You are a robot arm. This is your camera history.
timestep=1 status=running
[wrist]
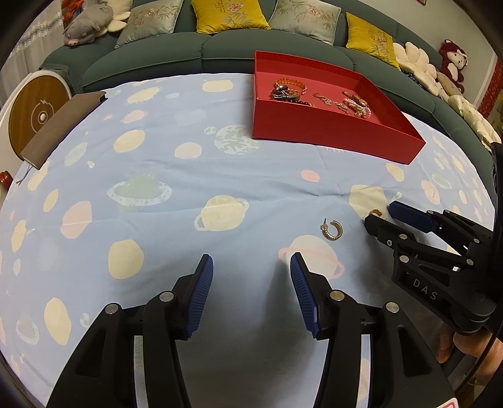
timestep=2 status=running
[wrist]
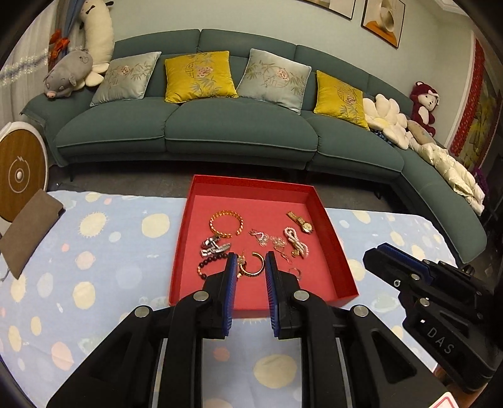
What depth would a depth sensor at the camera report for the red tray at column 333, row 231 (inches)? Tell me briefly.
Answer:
About 11.8 inches.
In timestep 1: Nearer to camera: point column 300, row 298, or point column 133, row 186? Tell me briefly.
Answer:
That's point column 300, row 298.
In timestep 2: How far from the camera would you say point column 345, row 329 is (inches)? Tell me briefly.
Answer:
Looks like 2.4 inches.
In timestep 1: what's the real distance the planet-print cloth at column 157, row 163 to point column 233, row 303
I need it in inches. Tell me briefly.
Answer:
Best guess: 5.9 inches.
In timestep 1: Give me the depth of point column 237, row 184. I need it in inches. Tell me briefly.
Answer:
Roughly 6.7 inches.
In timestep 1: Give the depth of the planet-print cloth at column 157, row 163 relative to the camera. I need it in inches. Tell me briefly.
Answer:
The planet-print cloth at column 157, row 163 sits about 6.9 inches away.
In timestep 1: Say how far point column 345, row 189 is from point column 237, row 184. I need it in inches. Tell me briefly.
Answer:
It's about 4.1 inches.
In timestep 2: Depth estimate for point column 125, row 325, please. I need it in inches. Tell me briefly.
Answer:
Roughly 2.2 inches.
